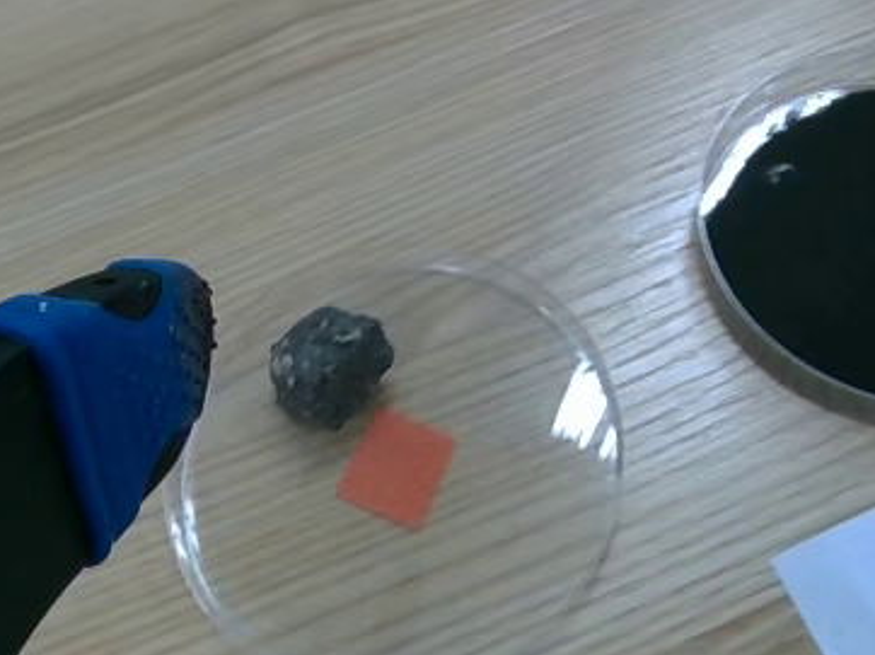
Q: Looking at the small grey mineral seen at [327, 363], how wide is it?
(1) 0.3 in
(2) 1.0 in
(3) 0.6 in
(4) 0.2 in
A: (2)
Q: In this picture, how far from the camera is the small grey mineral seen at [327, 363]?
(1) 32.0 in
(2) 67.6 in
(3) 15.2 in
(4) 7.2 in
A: (4)
